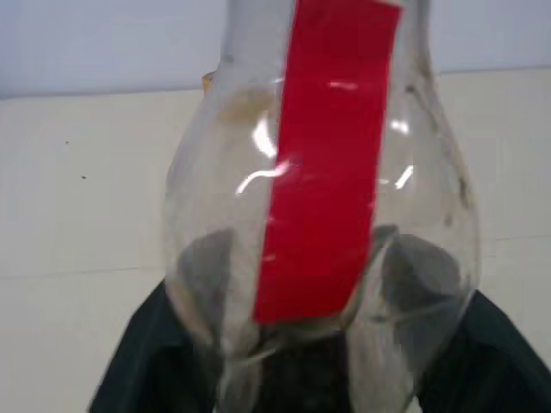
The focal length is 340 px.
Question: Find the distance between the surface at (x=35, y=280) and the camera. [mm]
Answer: 195 millimetres

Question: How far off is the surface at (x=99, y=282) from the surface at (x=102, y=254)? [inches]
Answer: 1.0 inches

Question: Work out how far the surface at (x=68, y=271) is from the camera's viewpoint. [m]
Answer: 0.200 metres

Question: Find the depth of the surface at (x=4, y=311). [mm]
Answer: 177 millimetres

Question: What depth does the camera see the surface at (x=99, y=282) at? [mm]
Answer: 191 millimetres

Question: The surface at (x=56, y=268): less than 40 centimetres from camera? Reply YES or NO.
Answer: YES

